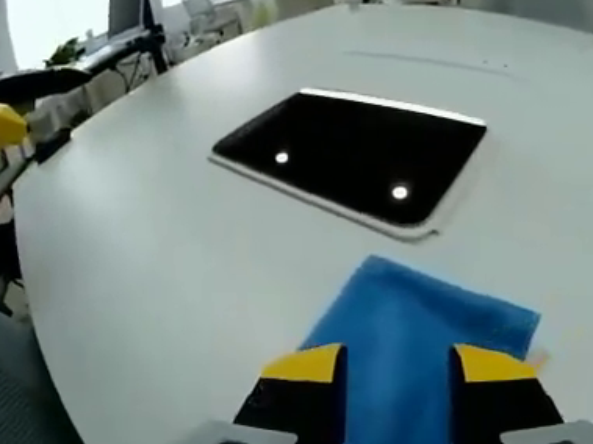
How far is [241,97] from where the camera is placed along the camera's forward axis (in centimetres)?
43.3

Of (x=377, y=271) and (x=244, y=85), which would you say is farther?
(x=244, y=85)

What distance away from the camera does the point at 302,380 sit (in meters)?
0.093

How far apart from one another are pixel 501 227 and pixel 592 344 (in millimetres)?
97

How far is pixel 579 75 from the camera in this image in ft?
1.073

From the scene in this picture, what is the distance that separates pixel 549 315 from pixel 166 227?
274 mm

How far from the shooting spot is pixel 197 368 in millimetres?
165

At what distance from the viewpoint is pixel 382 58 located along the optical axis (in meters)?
0.454

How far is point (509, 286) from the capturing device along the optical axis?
5.92 inches

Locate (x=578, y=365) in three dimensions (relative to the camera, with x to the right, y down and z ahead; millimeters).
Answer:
(130, 76, 106)

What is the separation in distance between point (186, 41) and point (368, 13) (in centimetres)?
402.9

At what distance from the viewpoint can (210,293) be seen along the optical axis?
7.92 inches

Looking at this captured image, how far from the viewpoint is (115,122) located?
1.705 feet

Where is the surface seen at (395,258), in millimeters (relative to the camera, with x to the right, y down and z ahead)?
(57, 22, 186)

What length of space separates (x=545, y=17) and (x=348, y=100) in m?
0.866

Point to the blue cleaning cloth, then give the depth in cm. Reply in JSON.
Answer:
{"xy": [409, 347], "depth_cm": 13.4}

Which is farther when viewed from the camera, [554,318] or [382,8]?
[382,8]

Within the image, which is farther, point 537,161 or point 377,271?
point 537,161

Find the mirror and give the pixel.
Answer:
(354, 157)
